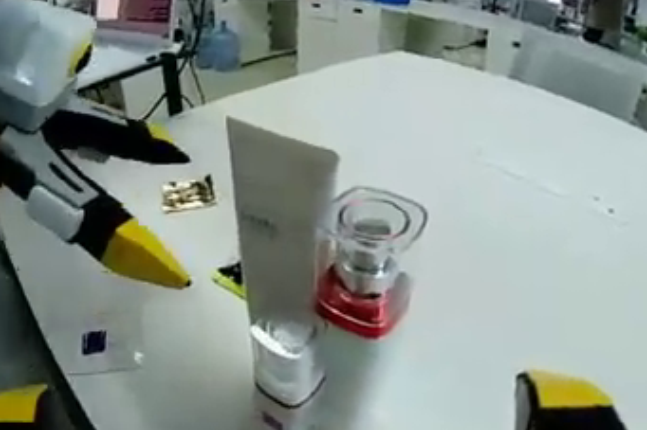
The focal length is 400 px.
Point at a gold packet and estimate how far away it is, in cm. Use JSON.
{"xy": [188, 196], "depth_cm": 47.0}
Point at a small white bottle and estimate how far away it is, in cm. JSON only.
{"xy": [279, 391], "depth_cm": 16.5}
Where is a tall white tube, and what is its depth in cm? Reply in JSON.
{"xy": [279, 211], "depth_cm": 17.4}
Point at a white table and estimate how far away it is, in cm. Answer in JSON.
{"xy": [594, 247], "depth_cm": 36.4}
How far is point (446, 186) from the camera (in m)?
0.476
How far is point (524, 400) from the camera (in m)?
0.085
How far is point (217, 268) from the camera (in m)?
0.364
